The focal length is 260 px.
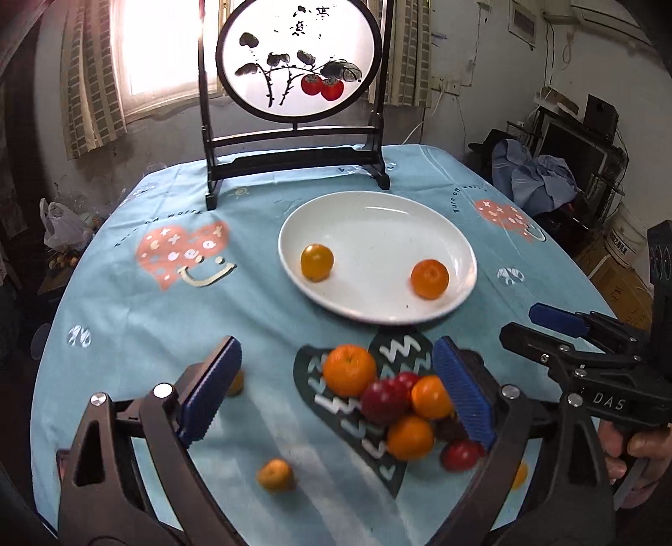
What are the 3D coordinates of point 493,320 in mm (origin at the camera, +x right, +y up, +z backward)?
(194, -66, -271)

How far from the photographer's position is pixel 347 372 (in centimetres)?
19.6

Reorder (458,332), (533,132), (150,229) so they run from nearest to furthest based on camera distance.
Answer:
(458,332) → (150,229) → (533,132)

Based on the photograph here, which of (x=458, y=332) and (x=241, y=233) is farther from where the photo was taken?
(x=241, y=233)

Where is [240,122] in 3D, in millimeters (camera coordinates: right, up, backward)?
(-402, 601, -908)

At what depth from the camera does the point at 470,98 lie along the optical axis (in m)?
1.017

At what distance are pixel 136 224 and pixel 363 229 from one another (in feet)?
1.335

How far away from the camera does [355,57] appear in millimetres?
350

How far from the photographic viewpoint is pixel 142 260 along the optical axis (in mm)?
299

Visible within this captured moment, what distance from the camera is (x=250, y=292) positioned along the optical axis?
288 mm

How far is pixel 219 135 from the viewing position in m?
0.916

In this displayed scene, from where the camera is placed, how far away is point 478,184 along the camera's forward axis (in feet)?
1.742

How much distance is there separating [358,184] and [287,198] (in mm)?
159

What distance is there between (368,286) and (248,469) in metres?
0.231

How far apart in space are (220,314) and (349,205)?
254mm

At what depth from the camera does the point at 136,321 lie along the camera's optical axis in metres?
0.237

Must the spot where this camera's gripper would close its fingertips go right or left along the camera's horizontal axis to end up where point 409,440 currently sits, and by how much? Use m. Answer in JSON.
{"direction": "right", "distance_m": 0.055}

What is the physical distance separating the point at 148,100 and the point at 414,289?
4.048ft

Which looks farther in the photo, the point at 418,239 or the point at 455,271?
the point at 418,239

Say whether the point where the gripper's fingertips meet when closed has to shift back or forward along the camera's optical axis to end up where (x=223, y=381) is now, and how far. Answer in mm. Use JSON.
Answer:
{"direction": "back", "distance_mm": 42}

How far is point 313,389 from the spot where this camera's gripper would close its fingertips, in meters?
0.114

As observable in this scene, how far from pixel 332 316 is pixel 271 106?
0.398m

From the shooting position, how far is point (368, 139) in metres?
0.524

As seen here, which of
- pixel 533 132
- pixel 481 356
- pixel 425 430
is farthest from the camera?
pixel 533 132

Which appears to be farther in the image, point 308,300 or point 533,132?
point 533,132

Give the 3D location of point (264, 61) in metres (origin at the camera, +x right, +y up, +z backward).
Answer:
(-0.130, 0.371, -0.344)

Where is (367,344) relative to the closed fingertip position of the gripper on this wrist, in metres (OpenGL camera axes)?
(0.032, -0.043, -0.117)
